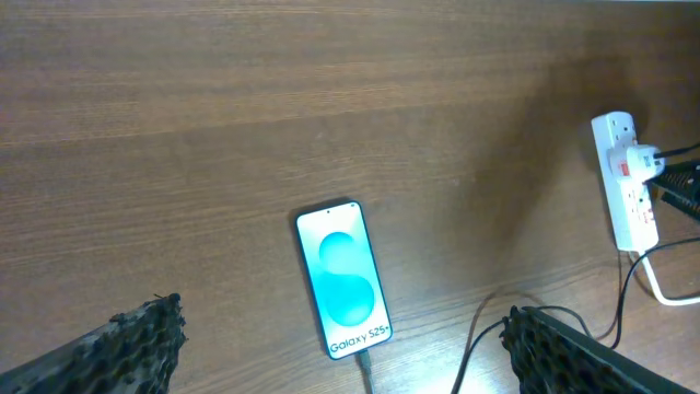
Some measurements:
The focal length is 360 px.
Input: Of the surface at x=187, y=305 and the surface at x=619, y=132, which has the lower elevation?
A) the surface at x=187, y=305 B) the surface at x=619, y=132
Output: A
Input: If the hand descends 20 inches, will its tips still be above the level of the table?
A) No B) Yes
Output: A
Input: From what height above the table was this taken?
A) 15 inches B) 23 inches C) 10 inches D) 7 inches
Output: A
